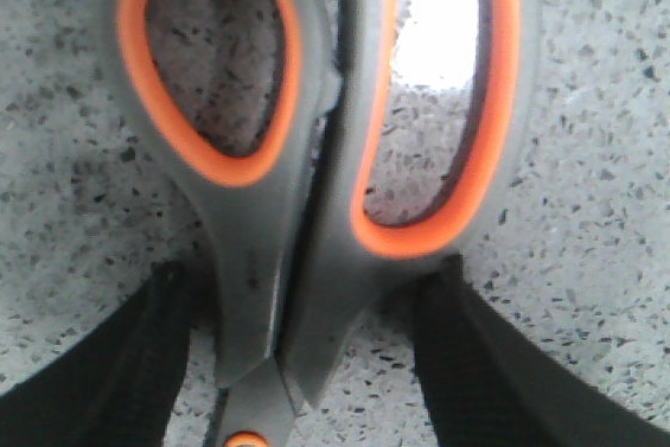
- What distance is the scissors from the robot's fingertips? In millimeters, please. No need to be exact.
= 11
